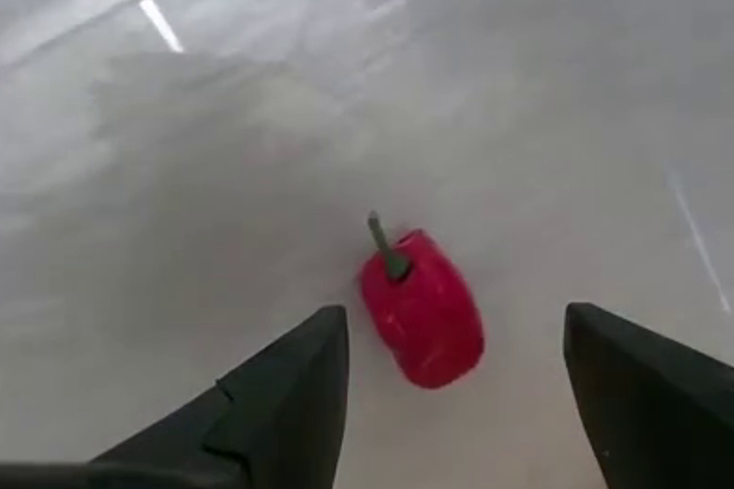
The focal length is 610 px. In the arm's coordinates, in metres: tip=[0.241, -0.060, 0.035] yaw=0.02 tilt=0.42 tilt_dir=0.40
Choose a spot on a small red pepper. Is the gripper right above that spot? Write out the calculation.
Small red pepper: pixel (419, 301)
Where the gripper would land: (408, 304)
Error right in the image ≈ 0.002 m
Error up in the image ≈ 0.000 m
Image right, in the arm's axes = (cos(yaw), sin(yaw)) = (cos(0.02), sin(0.02)) = (1.000, 0.020)
Image up, in the arm's axes = (-sin(yaw), cos(yaw)) = (-0.020, 1.000)
Move = error right × image right + error up × image up = 0.002 × (1.000, 0.020) + 0.000 × (-0.020, 1.000) = (0.002, 0.000) m
New position = tip + move = (0.241, -0.060) + (0.002, 0.000) = (0.243, -0.060) m
Length of the move = √(0.002² + 0.000²) = 0.002 m
Lined up (within 0.02 m)? 0.002 < 0.02, so yes
